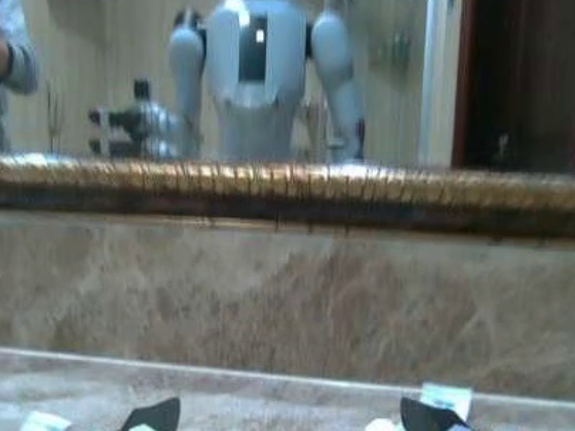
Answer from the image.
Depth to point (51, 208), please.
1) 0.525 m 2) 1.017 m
1) 0.525 m
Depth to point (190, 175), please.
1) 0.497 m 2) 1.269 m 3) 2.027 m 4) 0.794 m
1) 0.497 m
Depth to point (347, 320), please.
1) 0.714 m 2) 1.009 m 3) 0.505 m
3) 0.505 m
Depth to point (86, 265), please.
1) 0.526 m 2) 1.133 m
1) 0.526 m
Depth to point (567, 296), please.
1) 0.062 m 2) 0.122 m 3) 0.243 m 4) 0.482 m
4) 0.482 m
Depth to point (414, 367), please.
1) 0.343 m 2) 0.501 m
2) 0.501 m
